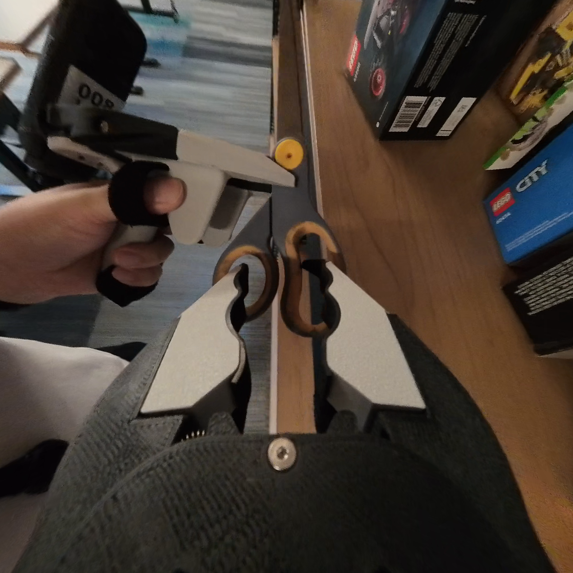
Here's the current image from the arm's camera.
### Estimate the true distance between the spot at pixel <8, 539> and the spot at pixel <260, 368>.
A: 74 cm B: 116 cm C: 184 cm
B

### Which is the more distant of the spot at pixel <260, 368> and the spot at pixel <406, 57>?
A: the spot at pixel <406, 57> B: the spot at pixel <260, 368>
B

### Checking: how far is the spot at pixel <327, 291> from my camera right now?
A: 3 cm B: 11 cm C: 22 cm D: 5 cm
B

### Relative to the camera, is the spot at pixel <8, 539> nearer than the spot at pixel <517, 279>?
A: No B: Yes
B

